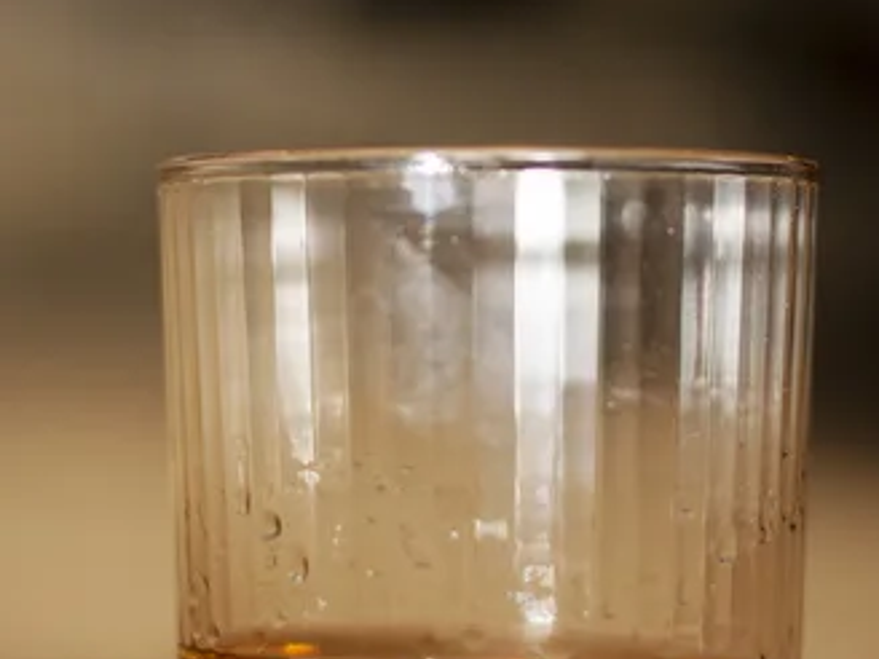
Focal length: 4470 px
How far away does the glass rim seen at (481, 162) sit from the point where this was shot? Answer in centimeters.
Looks like 53 centimeters.

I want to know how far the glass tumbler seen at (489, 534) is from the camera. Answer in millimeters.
Its depth is about 534 millimeters.

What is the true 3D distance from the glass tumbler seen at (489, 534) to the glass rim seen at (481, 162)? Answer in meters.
Approximately 0.04 meters.

